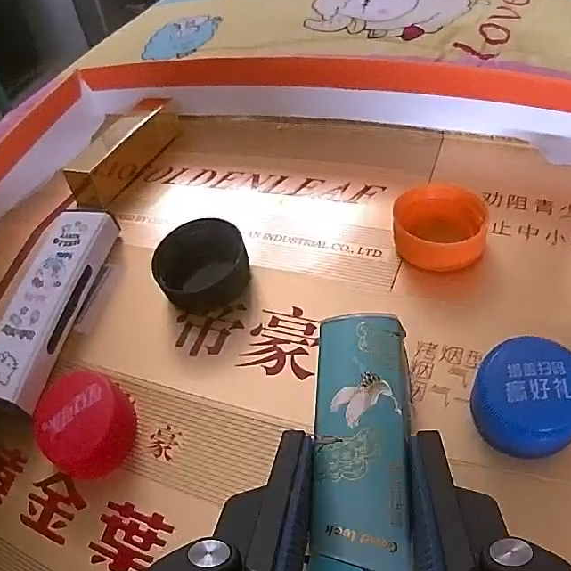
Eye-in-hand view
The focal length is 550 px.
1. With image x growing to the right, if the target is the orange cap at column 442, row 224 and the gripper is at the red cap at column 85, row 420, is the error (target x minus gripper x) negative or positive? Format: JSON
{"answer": "positive"}
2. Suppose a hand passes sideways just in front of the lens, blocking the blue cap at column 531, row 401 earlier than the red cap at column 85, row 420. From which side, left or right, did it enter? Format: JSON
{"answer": "right"}
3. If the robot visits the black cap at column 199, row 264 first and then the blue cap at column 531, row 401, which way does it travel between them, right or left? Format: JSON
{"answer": "right"}
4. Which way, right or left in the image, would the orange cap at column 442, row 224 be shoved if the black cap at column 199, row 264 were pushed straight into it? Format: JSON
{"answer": "right"}
